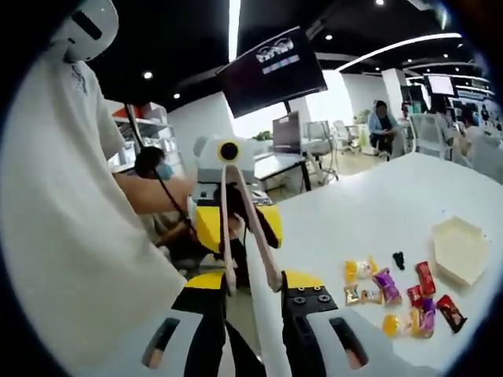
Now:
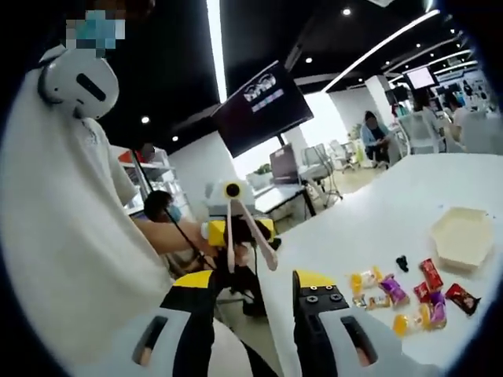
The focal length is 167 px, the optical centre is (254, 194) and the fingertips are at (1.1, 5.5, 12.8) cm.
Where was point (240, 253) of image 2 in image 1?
[232, 227]
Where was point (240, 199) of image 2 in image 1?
[236, 163]
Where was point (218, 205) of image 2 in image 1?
[211, 168]
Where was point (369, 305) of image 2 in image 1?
[361, 298]
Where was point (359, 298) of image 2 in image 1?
[351, 289]
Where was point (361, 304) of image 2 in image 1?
[353, 296]
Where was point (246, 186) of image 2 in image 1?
[245, 147]
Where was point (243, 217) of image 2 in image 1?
[237, 187]
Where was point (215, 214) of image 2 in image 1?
[207, 180]
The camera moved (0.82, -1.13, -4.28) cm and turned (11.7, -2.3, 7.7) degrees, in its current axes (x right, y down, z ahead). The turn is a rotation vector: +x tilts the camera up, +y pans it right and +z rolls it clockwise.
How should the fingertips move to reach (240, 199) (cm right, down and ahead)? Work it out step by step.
Same point in image 1: (236, 163)
Lens distortion: small
With the camera's turn undone = (236, 163) rotated by (-11.7, 2.3, -7.7) degrees = (241, 200)
Parallax in x = 241 - 240 = 1 px, too small to triangulate
Depth ≈ 26.6 cm
Right of the camera = (x - centre x) × depth / focal length = (240 - 254) × 26.6 / 167 = -2.2 cm
Down from the camera = (y - centre y) × depth / focal length = (199 - 194) × 26.6 / 167 = 0.8 cm
From the fingertips = (right, down, depth) - fingertips = (-2.2, 0.8, 26.6) - (1.1, 5.5, 12.8) = (-3.3, -4.7, 13.8) cm
Is that point where the fingertips would close? no
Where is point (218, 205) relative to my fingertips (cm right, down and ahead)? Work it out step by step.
Same point in image 1: (211, 168)
Lens distortion: small
With the camera's turn undone = (211, 168) rotated by (-11.7, 2.3, -7.7) degrees = (218, 208)
Parallax in y = 208 - 205 = 3 px, too small to triangulate
Depth ≈ 26.3 cm
Right of the camera = (x - centre x) × depth / focal length = (218 - 254) × 26.3 / 167 = -5.7 cm
Down from the camera = (y - centre y) × depth / focal length = (205 - 194) × 26.3 / 167 = 1.7 cm
From the fingertips = (right, down, depth) - fingertips = (-5.7, 1.7, 26.3) - (1.1, 5.5, 12.8) = (-6.8, -3.8, 13.5) cm
Is that point where the fingertips would close? no
